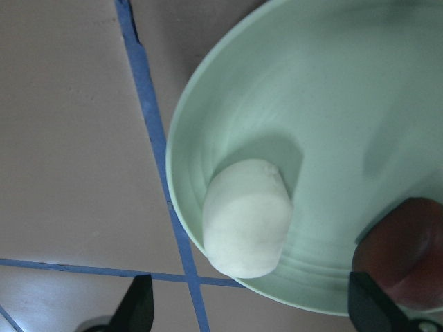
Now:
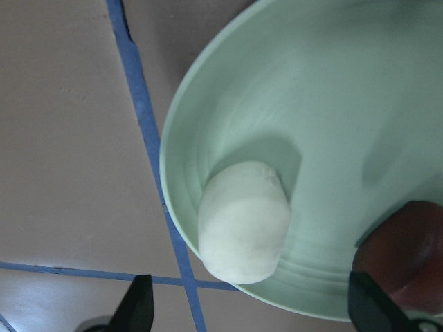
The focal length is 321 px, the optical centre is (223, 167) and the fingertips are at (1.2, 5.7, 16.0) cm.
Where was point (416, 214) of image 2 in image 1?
[414, 211]
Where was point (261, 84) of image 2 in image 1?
[264, 85]
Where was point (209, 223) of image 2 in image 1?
[213, 219]
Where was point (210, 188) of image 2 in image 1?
[214, 185]
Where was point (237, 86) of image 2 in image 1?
[241, 86]
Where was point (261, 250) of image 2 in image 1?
[264, 245]
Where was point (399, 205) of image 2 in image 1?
[397, 201]
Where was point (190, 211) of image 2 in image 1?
[194, 208]
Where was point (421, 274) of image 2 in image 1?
[418, 268]
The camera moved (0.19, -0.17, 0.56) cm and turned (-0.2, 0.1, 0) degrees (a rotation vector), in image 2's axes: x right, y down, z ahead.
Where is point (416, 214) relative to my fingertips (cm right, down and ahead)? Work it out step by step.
Match in image 1: (414, 211)
Lens distortion: small
With the camera's turn undone = (414, 211) rotated by (0.2, -0.1, 0) degrees = (413, 210)
Disparity in y = 210 - 214 = -4 px, too small to triangulate
Depth by eye ≈ 16.2 cm
Right of the camera = (x - centre x) · depth / focal length = (416 - 223) · 16.2 / 321 = 9.7 cm
Down from the camera = (y - centre y) · depth / focal length = (214 - 167) · 16.2 / 321 = 2.4 cm
From the fingertips = (right, down, depth) - fingertips = (9.7, 2.4, 16.2) - (1.2, 5.7, 16.0) = (8.5, -3.3, 0.2) cm
If I closed now, would that point be between the fingertips? no
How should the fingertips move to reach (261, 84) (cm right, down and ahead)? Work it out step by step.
Match in image 1: (264, 85)
Lens distortion: small
With the camera's turn undone = (264, 85) rotated by (0.2, -0.1, 0) degrees = (263, 84)
Disparity in x = 263 - 261 = 2 px, too small to triangulate
Depth by eye ≈ 14.2 cm
Right of the camera = (x - centre x) · depth / focal length = (261 - 223) · 14.2 / 321 = 1.7 cm
Down from the camera = (y - centre y) · depth / focal length = (84 - 167) · 14.2 / 321 = -3.7 cm
From the fingertips = (right, down, depth) - fingertips = (1.7, -3.7, 14.2) - (1.2, 5.7, 16.0) = (0.5, -9.4, -1.8) cm
If I closed now, would that point be between the fingertips? no
